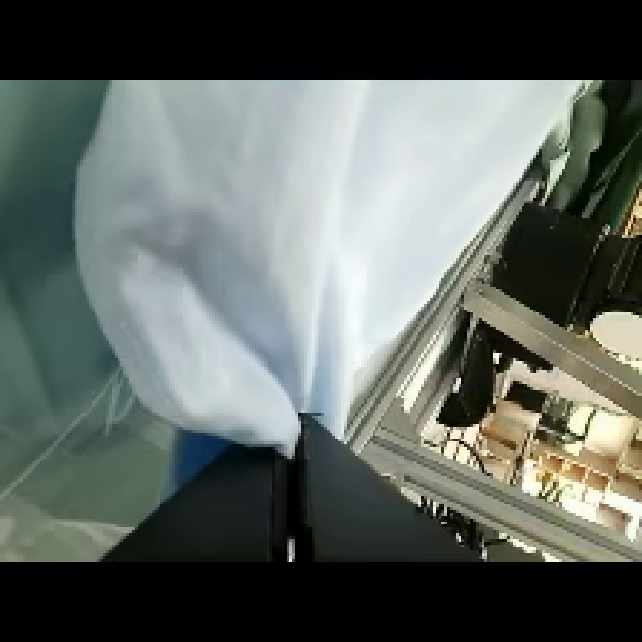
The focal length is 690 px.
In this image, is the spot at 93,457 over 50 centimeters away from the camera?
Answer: no
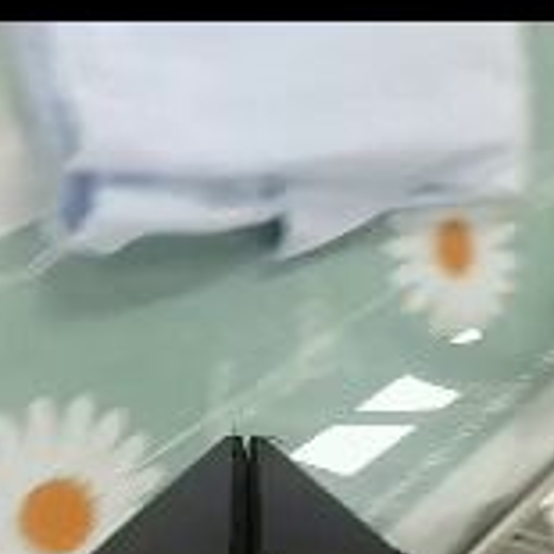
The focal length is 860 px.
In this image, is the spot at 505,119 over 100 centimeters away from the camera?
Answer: no
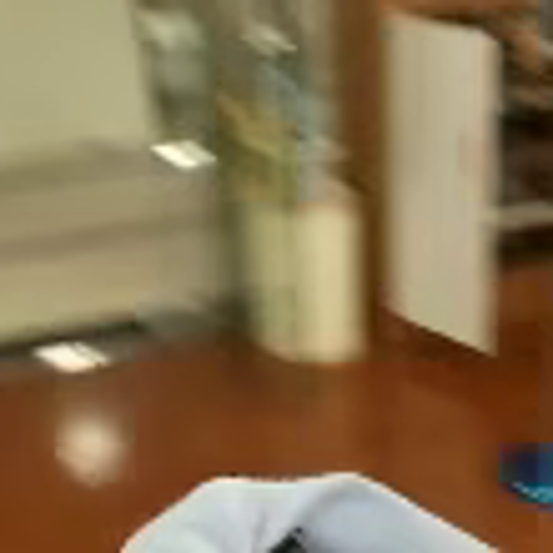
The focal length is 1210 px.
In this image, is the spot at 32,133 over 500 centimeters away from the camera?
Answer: no
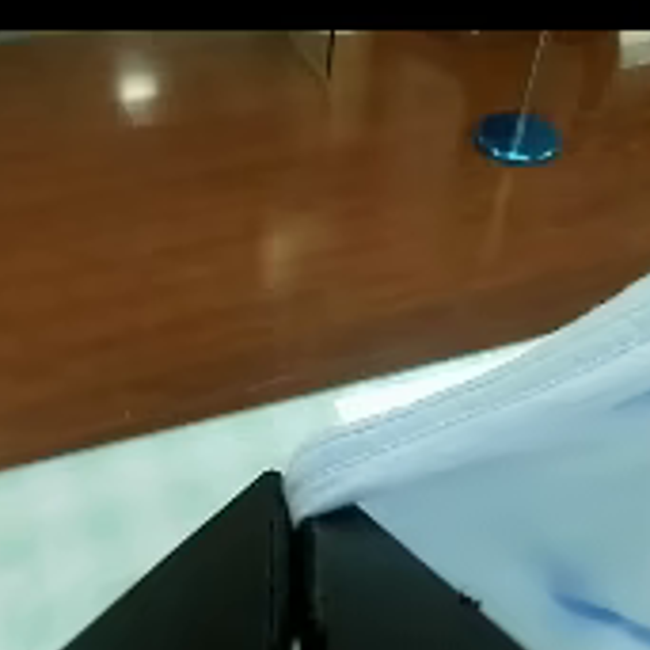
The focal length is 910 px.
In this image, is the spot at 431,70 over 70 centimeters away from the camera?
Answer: yes
